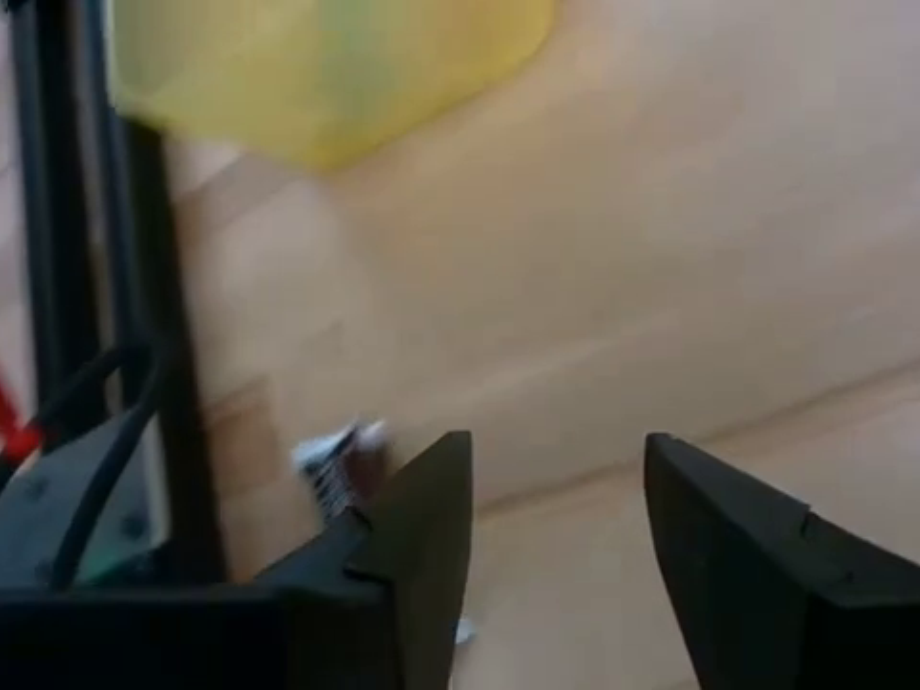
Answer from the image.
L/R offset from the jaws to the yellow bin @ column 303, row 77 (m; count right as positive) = -0.067
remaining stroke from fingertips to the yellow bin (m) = 0.094
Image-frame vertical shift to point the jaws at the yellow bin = up
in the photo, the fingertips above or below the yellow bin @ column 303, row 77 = below
